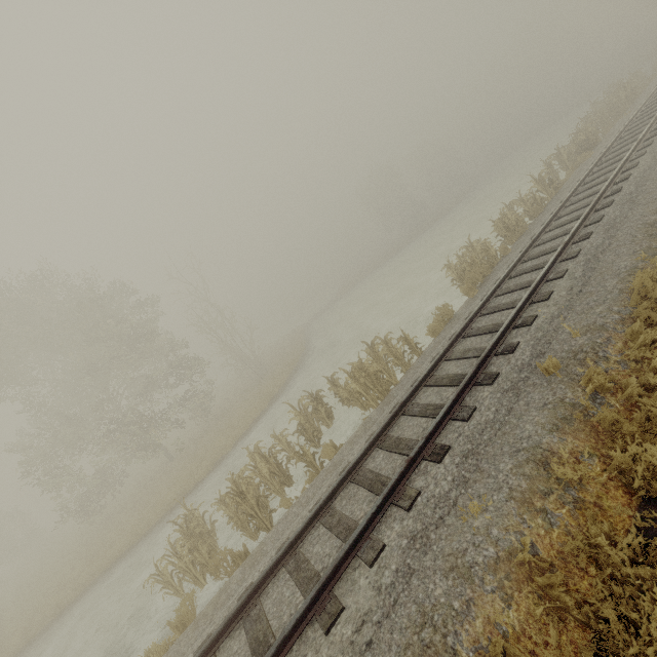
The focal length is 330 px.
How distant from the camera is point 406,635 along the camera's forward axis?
3973mm

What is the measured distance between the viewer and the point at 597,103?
2536cm

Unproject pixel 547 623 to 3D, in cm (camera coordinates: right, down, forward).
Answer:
(236, 318, 354)

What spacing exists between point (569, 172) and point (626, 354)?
57.1 ft

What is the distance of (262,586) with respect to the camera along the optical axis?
238 inches

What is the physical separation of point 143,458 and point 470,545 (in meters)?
22.9

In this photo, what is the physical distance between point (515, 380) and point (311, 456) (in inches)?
232

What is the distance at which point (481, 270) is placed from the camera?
1263 centimetres

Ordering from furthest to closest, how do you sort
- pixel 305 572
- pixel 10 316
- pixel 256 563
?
pixel 10 316 > pixel 256 563 > pixel 305 572

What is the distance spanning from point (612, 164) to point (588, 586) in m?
15.9

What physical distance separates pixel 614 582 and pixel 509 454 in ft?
5.97

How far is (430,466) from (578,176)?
17.2 metres

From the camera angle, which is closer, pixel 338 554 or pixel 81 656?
pixel 338 554

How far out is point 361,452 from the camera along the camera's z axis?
7.33 metres

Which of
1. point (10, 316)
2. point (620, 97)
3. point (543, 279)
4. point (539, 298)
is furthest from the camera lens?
point (620, 97)

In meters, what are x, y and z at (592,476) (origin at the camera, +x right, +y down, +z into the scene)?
(3.54, 1.99, 4.40)

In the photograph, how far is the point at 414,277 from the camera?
2614cm

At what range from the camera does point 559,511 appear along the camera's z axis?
422 centimetres

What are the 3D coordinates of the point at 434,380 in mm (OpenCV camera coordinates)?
(2653, 1295, 8203)

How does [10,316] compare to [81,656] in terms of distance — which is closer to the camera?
[81,656]

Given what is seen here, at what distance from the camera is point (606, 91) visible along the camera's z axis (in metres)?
27.8
